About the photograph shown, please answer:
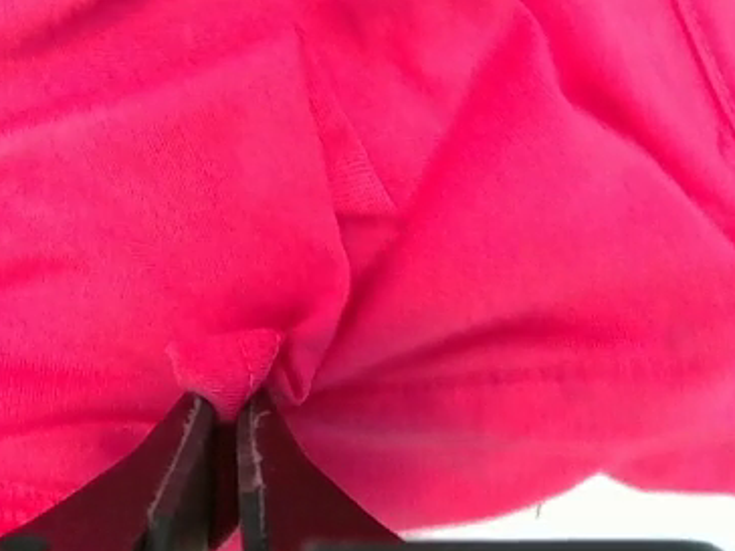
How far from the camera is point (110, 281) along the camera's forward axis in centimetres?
14.2

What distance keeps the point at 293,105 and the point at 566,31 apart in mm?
46

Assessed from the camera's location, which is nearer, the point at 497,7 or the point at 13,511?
the point at 497,7

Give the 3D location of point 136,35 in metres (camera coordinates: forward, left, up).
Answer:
(0.129, 0.038, 0.040)

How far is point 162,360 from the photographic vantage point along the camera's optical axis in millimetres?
147

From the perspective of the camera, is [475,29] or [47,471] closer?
[475,29]

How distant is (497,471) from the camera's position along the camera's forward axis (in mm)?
159

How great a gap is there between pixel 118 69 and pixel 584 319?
0.296 feet

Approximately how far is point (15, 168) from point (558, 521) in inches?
5.35

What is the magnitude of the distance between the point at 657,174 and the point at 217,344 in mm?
81

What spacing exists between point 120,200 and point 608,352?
0.292ft

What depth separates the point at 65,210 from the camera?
137mm

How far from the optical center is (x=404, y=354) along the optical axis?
146mm

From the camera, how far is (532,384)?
14.6cm

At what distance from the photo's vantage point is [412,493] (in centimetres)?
16.2

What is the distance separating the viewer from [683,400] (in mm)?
139

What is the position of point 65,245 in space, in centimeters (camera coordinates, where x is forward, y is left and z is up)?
(13.9, 5.5, 0.6)

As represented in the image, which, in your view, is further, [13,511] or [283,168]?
[13,511]

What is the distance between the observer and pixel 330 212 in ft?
0.454

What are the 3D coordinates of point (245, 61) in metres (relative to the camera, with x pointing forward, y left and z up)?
(0.131, 0.020, 0.035)
